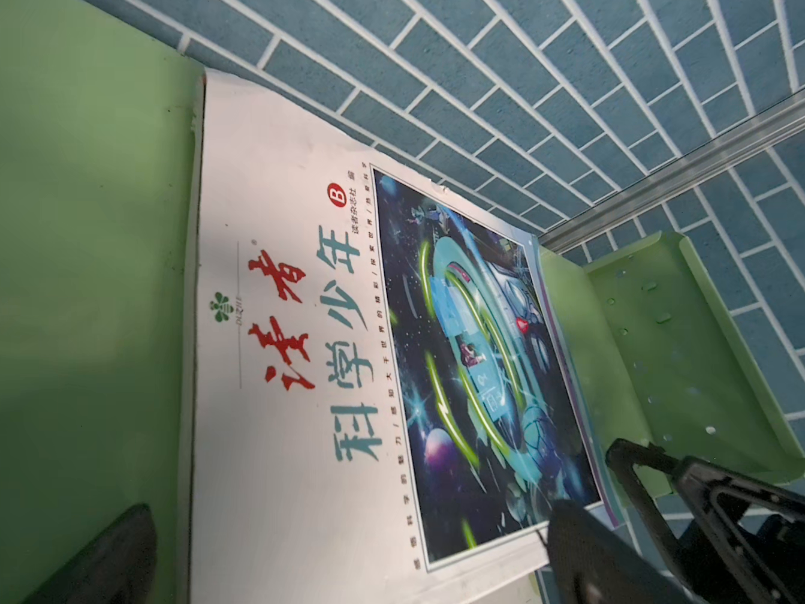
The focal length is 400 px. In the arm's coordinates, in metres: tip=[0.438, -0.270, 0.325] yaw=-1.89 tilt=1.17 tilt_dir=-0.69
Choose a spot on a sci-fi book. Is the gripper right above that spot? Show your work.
Sci-fi book: at (391, 439)
Going straight down, the gripper lands at: (283, 530)
Error right in the image: about 0.044 m
Error up in the image: about 0.028 m
Image right, in the arm's axes = (cos(yaw), sin(yaw)) = (cos(-1.89), sin(-1.89)) = (-0.314, -0.949)
Image up, in the arm's axes = (-sin(yaw), cos(yaw)) = (0.949, -0.314)
Move = error right * image right + error up * image up = 0.044 * (-0.314, -0.949) + 0.028 * (0.949, -0.314) = (0.013, -0.051) m
Target = tip + move = (0.438, -0.270) + (0.013, -0.051) = (0.451, -0.321) m
Length of the move = sqrt(0.013^2 + (-0.051)^2) = 0.053 m
Lined up (within 0.02 m)? 0.053 >= 0.02, so no
